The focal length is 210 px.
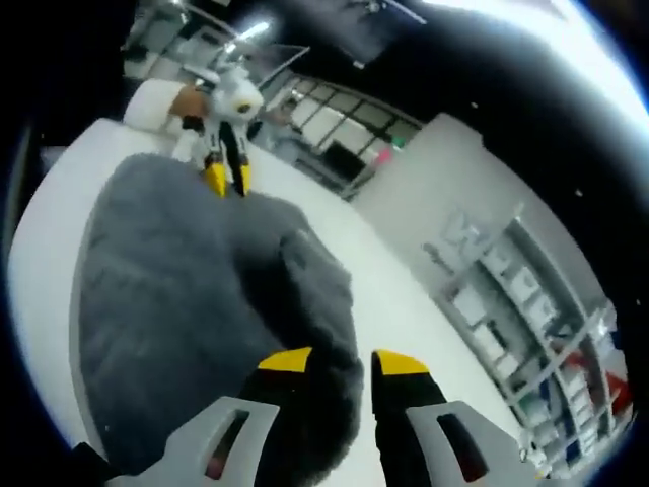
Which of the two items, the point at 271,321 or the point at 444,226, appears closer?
the point at 271,321

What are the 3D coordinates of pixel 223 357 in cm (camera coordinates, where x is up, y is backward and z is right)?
(-6.9, -11.5, -7.6)

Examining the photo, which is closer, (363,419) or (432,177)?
(363,419)

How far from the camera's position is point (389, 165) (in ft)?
9.082

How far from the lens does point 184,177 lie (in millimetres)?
207

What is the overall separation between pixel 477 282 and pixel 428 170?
1559 mm

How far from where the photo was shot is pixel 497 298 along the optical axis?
2015mm

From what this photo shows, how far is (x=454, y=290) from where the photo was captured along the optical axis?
7.125 ft

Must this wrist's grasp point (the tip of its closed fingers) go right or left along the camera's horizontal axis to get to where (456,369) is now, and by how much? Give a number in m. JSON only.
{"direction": "right", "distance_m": 0.303}

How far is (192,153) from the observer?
246 mm

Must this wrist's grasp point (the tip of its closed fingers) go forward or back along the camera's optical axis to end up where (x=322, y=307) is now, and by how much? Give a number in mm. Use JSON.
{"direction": "forward", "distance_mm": 31}

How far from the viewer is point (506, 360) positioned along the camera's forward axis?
61.90 inches

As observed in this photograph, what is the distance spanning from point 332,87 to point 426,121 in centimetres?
288.2

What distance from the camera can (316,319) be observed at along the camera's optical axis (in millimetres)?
148

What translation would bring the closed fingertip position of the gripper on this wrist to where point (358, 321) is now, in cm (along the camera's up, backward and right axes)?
(-4.2, -16.9, 1.7)

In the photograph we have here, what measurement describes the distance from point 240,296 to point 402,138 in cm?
403.1

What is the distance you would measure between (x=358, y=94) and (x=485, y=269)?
4230mm

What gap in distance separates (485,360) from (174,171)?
2.496 metres

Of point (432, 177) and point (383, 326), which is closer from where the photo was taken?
point (383, 326)

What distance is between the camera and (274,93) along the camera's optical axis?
474.8 cm

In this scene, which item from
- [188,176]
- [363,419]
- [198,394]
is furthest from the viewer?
[188,176]

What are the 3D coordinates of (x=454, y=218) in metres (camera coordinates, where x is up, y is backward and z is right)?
(0.428, -2.395, 1.451)

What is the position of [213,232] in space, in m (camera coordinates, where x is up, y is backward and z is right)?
(0.020, -0.193, -0.128)

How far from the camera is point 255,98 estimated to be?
0.766 feet

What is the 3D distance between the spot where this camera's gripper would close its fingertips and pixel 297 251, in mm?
88

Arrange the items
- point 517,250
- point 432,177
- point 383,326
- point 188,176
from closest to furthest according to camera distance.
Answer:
point 188,176 < point 383,326 < point 517,250 < point 432,177

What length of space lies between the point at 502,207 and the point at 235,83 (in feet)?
9.552
